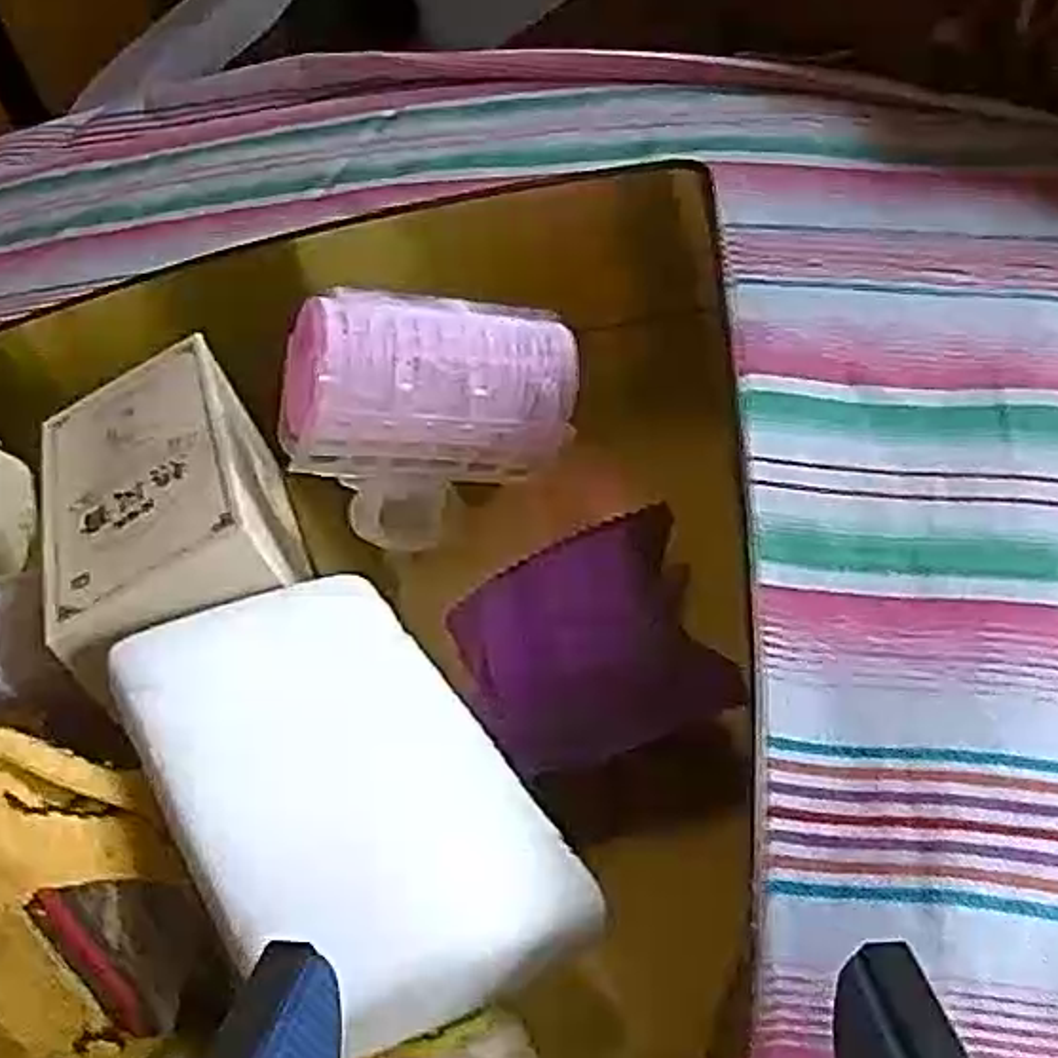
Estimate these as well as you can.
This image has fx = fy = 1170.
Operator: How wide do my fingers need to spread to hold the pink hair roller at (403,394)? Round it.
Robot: 7 cm
